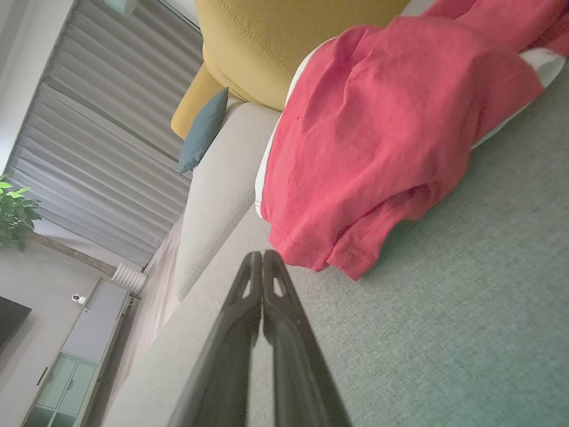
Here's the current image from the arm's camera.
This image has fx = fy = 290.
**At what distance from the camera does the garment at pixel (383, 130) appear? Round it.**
0.17 m

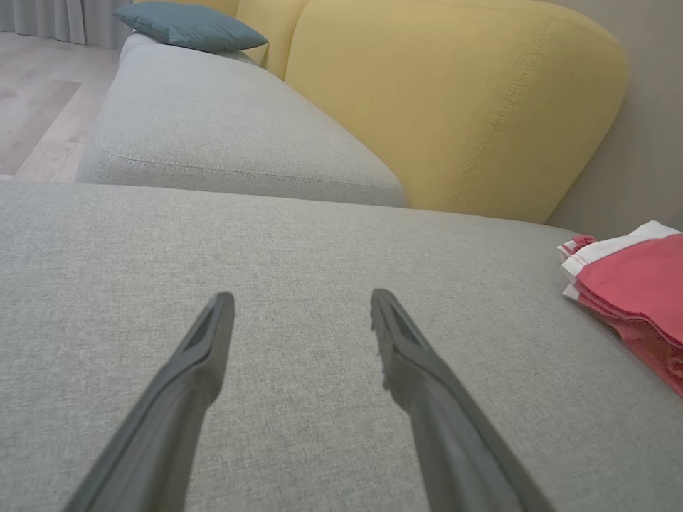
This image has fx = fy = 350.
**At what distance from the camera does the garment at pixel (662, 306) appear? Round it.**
0.30 m

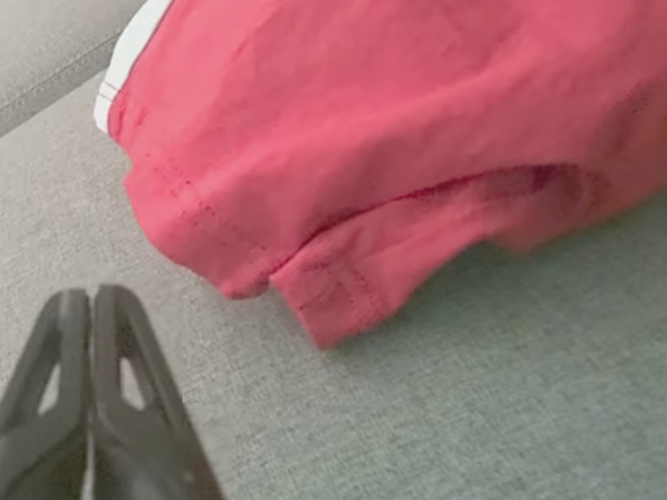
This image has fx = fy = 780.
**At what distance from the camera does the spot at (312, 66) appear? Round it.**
0.20 m

